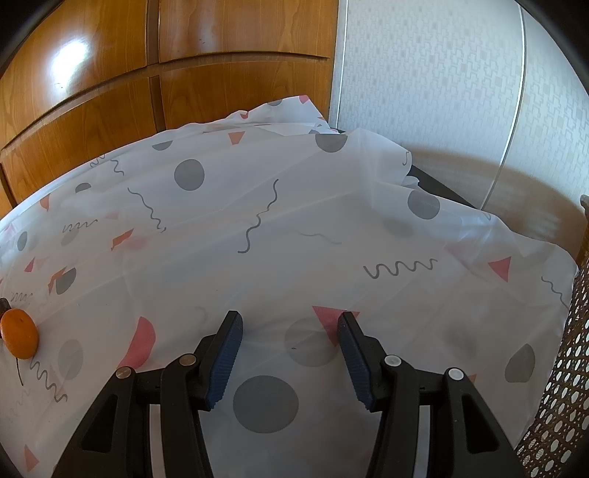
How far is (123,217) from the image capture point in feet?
0.616

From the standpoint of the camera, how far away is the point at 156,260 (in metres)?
0.147

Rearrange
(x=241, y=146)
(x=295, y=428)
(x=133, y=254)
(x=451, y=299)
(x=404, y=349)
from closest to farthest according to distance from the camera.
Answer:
(x=295, y=428) < (x=404, y=349) < (x=451, y=299) < (x=133, y=254) < (x=241, y=146)

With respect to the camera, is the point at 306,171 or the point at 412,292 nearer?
the point at 412,292

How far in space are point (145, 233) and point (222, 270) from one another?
0.091 metres

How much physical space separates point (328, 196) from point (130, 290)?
7.07 inches

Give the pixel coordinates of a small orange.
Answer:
(18,338)

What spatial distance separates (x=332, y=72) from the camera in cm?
39.7

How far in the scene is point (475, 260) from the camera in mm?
152

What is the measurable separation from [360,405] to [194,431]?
0.256ft

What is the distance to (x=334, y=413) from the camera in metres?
0.085

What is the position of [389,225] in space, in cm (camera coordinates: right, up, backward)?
(8.9, 2.8, -18.7)

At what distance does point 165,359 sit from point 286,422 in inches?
2.78

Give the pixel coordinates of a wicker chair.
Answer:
(563,385)

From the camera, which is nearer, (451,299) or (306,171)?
(451,299)

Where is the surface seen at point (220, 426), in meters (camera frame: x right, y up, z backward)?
(-0.031, -0.078, -0.079)

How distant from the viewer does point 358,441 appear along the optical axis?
7.4 centimetres

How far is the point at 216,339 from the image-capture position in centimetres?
8.9

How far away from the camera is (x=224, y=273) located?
0.144 metres
